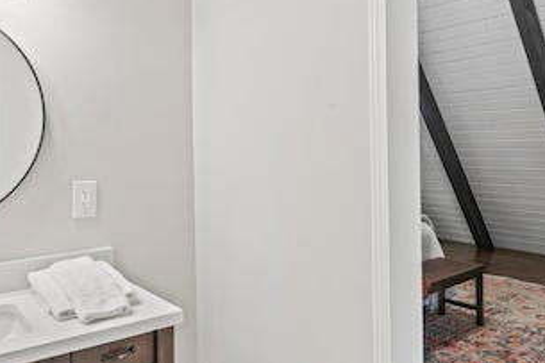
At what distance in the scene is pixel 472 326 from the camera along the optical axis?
12.5ft

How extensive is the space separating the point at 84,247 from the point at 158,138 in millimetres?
499

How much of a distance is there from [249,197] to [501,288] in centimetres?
365

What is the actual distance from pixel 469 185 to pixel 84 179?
4.30 meters

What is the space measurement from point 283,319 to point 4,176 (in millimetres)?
1032

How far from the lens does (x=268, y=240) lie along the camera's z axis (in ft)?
5.48

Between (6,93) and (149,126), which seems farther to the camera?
(149,126)

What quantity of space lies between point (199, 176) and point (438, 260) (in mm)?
2448

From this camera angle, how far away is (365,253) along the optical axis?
53.6 inches

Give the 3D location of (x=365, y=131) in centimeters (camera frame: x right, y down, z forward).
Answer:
(24, -14, 133)

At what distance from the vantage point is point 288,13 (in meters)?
1.53

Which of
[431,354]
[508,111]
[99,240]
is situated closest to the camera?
[99,240]

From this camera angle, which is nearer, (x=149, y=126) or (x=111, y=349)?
(x=111, y=349)

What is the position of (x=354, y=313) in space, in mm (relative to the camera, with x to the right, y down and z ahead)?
(216, 362, 1410)

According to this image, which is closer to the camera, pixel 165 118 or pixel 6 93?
pixel 6 93

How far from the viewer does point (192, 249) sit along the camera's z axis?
200 cm

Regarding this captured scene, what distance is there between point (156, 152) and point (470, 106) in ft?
11.1

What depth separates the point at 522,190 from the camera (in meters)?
4.97

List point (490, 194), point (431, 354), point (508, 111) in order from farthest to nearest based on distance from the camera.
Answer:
point (490, 194) → point (508, 111) → point (431, 354)

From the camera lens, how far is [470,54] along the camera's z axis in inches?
161

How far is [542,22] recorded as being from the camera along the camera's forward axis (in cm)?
366

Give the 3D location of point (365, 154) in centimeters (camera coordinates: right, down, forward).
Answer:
(24, -8, 134)

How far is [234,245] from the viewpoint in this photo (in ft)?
5.95
